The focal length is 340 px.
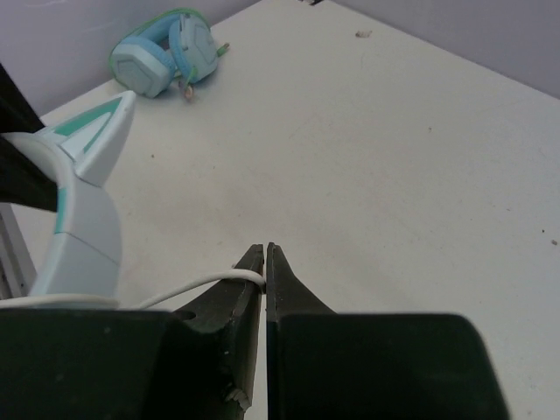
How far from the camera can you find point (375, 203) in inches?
16.69

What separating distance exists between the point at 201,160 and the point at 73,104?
12.46 inches

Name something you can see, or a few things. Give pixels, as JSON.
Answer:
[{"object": "white cable", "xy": [192, 284]}]

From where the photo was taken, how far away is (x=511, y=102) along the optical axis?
0.487 m

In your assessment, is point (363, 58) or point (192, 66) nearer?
point (192, 66)

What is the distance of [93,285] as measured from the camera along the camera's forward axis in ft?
0.401

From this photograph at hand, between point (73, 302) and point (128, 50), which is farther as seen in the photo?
point (128, 50)

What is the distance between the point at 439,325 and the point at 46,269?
4.65 inches

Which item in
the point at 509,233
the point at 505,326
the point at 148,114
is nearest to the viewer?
the point at 505,326

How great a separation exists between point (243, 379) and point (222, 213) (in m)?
0.392

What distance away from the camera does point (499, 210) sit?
396 mm

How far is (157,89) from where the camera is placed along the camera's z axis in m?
0.563

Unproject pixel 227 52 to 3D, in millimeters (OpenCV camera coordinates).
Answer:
(-100, -311, 652)

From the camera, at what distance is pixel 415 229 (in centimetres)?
39.7

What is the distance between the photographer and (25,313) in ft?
0.114

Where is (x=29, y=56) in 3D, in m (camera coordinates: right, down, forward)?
(-0.428, -0.271, 0.578)

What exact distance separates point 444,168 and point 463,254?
0.123m

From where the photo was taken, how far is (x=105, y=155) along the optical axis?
0.465 feet
